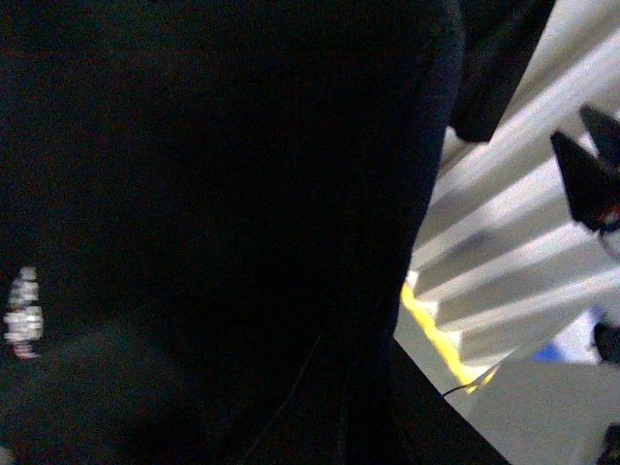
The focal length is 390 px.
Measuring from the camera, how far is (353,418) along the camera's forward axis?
2.70 inches

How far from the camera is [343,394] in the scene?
0.066 m

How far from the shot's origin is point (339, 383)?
68 millimetres

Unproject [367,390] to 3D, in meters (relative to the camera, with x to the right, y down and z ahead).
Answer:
(0.011, 0.028, 0.071)

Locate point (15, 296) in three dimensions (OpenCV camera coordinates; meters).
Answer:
(-0.120, 0.024, 0.157)

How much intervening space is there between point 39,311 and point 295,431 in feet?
0.481

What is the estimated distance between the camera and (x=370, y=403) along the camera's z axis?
7.1cm

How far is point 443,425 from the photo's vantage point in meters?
0.061

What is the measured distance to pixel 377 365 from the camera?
0.235 feet

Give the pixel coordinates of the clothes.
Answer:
(195,194)

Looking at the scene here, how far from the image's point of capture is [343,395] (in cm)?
6.5

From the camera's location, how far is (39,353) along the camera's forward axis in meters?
0.157
